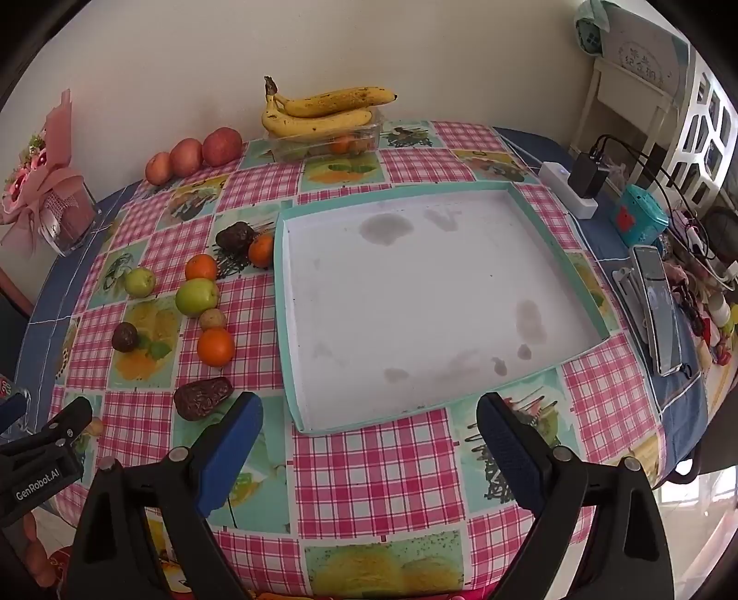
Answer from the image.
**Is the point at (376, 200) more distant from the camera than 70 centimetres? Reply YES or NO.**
NO

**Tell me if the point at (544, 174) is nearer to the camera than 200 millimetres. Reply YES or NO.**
NO

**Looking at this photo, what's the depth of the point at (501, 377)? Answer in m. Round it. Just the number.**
0.22

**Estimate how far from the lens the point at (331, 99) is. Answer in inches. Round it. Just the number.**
13

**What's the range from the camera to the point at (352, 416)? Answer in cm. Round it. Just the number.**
21

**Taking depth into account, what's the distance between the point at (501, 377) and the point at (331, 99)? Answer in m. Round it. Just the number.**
0.44

